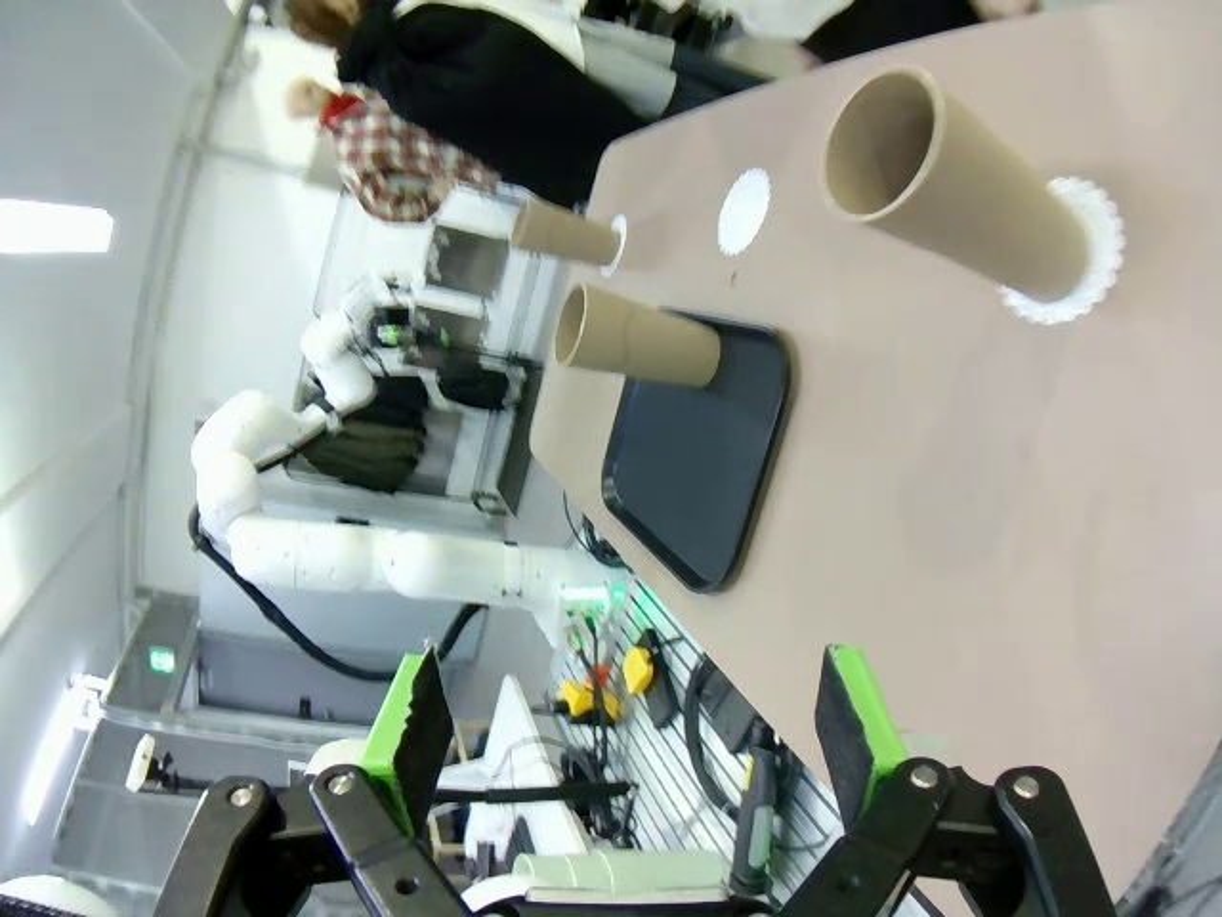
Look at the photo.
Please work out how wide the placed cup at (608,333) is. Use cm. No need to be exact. ~7 centimeters.
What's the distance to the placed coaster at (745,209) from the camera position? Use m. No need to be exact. ~0.70 meters.
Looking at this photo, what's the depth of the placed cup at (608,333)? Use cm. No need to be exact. ~64 centimeters.
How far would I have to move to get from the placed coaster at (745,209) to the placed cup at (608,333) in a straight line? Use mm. ~222 millimeters.
